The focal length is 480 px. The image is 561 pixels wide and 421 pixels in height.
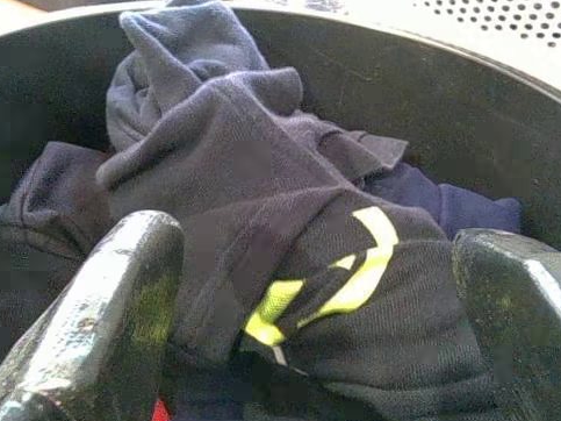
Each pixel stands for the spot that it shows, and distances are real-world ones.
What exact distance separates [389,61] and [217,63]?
4.20 inches

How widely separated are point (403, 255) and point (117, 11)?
0.187 m

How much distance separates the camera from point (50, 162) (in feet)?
0.661

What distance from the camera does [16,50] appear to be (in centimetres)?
19.4

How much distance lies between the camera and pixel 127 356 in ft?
0.221

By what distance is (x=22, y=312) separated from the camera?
0.174 metres

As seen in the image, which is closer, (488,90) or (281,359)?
(281,359)

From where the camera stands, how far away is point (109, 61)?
23.2cm

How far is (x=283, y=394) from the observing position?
158 mm

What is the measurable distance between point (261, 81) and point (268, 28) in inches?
3.70

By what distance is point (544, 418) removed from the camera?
0.232 feet

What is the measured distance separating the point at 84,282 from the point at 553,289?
7.0 centimetres

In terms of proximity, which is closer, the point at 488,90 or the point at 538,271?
the point at 538,271

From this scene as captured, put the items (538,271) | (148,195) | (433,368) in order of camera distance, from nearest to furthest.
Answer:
(538,271), (433,368), (148,195)

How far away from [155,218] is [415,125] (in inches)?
7.92

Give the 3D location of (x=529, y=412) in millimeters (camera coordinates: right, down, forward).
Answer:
(40, 32, 75)

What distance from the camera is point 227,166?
6.13 inches

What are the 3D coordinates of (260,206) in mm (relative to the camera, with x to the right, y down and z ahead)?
(-6, -1, 147)

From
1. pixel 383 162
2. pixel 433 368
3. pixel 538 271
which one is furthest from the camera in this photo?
pixel 383 162

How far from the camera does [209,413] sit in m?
0.167

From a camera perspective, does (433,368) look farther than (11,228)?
No

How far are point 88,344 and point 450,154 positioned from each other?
23.4 cm

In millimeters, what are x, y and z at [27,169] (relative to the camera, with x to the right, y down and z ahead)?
(-114, -19, 208)
